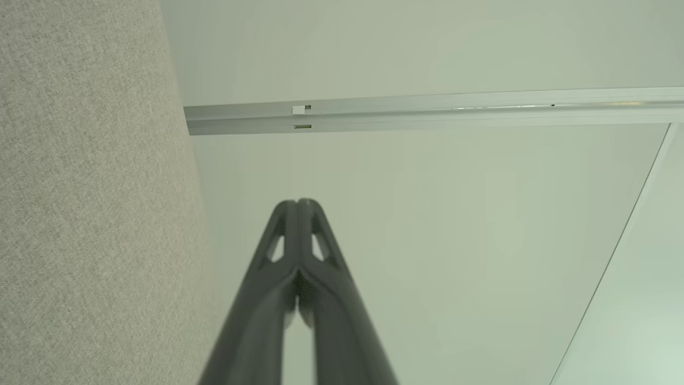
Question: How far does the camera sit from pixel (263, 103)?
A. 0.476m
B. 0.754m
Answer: B

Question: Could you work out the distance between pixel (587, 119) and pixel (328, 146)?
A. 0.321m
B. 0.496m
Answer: B

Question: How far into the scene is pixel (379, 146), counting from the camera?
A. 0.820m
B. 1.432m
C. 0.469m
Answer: A

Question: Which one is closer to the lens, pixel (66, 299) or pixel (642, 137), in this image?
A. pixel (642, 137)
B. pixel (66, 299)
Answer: B

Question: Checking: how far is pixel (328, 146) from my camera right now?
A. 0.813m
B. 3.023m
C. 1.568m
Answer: A

